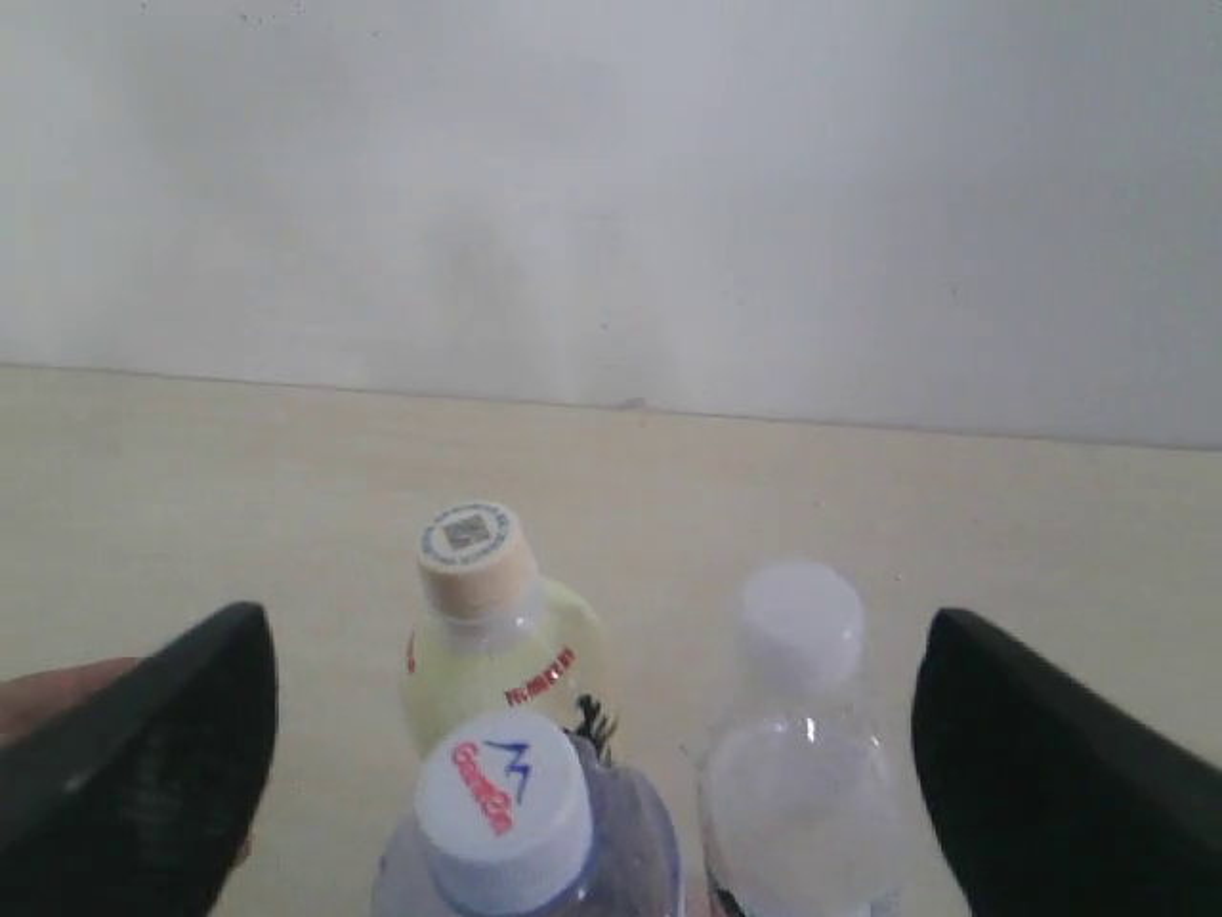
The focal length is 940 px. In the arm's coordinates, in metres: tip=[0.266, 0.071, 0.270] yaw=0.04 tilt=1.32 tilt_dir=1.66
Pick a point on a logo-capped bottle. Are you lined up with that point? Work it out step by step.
Logo-capped bottle: pixel (499, 801)
Spot straight below the gripper: below the picture
Error right in the picture: about -0.028 m
Error up in the picture: about 0.022 m
Picture right, in the arm's axes = (cos(yaw), sin(yaw)) = (cos(0.04), sin(0.04)) = (0.999, 0.040)
Picture up, in the arm's axes = (-sin(yaw), cos(yaw)) = (-0.040, 0.999)
Move = error right * picture right + error up * picture up = -0.028 * (0.999, 0.040) + 0.022 * (-0.040, 0.999) = (-0.029, 0.021) m
Goal = tip + move = (0.266, 0.071) + (-0.029, 0.021) = (0.237, 0.092) m
Length of the move = sqrt((-0.029)^2 + 0.021^2) = 0.036 m
Lined up (within 0.02 m)? 0.036 >= 0.02, so no
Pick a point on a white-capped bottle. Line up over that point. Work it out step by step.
White-capped bottle: pixel (799, 631)
Spot straight below the gripper: below the picture
Error right in the picture: about 0.035 m
Error up in the picture: about 0.080 m
Picture right, in the arm's axes = (cos(yaw), sin(yaw)) = (cos(0.04), sin(0.04)) = (0.999, 0.040)
Picture up, in the arm's axes = (-sin(yaw), cos(yaw)) = (-0.040, 0.999)
Move = error right * picture right + error up * picture up = 0.035 * (0.999, 0.040) + 0.080 * (-0.040, 0.999) = (0.032, 0.081) m
Goal = tip + move = (0.266, 0.071) + (0.032, 0.081) = (0.298, 0.152) m
Length of the move = sqrt(0.032^2 + 0.081^2) = 0.087 m
Lined up to begin with (within 0.02 m)? 0.087 >= 0.02, so no
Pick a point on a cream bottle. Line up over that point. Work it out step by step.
Cream bottle: pixel (506, 671)
Spot straight below the gripper: below the picture
Error right in the picture: about -0.043 m
Error up in the picture: about 0.093 m
Picture right, in the arm's axes = (cos(yaw), sin(yaw)) = (cos(0.04), sin(0.04)) = (0.999, 0.040)
Picture up, in the arm's axes = (-sin(yaw), cos(yaw)) = (-0.040, 0.999)
Move = error right * picture right + error up * picture up = -0.043 * (0.999, 0.040) + 0.093 * (-0.040, 0.999) = (-0.047, 0.091) m
Goal = tip + move = (0.266, 0.071) + (-0.047, 0.091) = (0.219, 0.162) m
Length of the move = sqrt((-0.047)^2 + 0.091^2) = 0.102 m
Lined up to begin with (within 0.02 m)? 0.102 >= 0.02, so no
